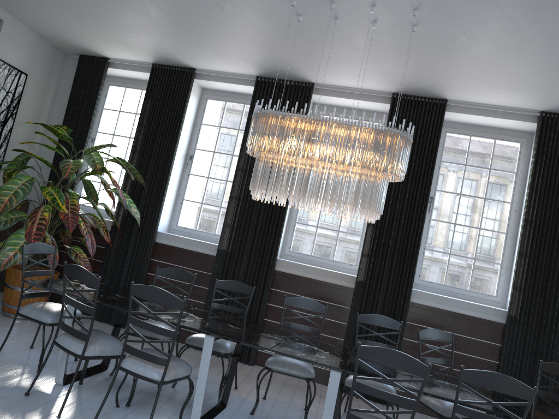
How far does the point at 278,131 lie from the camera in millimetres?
3648

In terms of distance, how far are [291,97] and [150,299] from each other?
131 inches

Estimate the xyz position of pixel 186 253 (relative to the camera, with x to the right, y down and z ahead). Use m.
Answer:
(-1.12, 0.76, 5.83)

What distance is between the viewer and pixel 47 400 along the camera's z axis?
10.9 ft

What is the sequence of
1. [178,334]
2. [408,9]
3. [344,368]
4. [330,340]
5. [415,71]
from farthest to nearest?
[330,340], [415,71], [178,334], [408,9], [344,368]

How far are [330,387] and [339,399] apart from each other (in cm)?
76

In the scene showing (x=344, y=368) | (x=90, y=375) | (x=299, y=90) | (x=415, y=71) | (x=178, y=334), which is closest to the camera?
(x=344, y=368)

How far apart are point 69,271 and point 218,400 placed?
1.68 m

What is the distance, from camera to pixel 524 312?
4819mm

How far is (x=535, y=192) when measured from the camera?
195 inches

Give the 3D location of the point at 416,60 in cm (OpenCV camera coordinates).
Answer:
(127, -120, 448)

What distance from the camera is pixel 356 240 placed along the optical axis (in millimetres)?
5724

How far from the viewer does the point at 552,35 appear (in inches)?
141

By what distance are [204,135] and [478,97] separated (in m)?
3.38

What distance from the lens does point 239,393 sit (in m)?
4.36

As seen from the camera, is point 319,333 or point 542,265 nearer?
point 319,333

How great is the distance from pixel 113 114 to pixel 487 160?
4.93 m

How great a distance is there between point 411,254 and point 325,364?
7.66 ft

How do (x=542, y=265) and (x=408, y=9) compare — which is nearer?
(x=408, y=9)

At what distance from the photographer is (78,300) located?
364 cm

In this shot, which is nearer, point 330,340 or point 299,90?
point 330,340

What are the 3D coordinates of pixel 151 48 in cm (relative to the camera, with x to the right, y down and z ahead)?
(-151, -168, 572)

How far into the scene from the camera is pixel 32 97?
625cm
